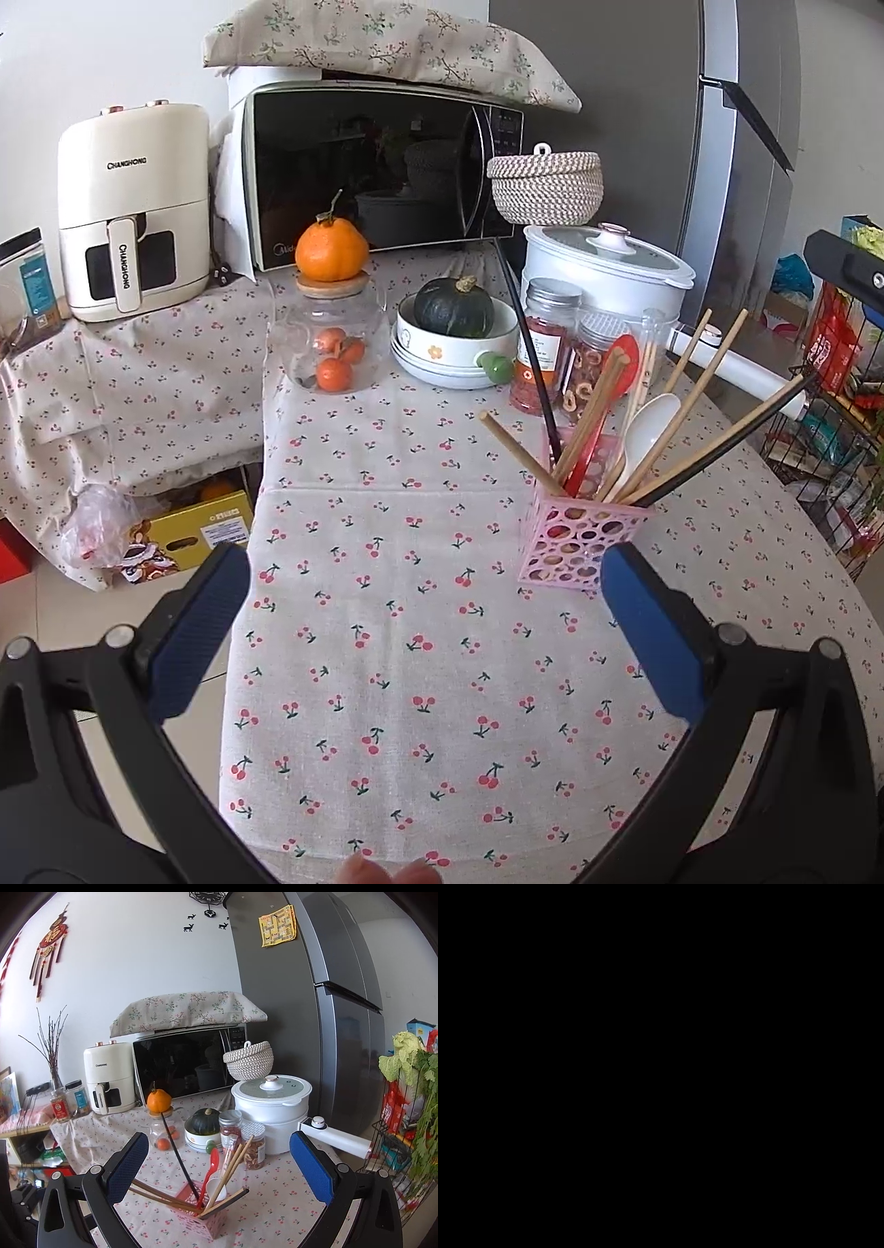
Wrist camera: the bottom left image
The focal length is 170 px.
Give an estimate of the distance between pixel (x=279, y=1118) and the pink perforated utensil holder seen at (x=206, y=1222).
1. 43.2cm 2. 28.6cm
2.
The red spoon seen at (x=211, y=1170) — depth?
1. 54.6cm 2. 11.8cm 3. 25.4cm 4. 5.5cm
3.
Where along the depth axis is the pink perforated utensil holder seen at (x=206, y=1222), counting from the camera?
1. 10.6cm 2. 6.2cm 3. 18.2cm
3.
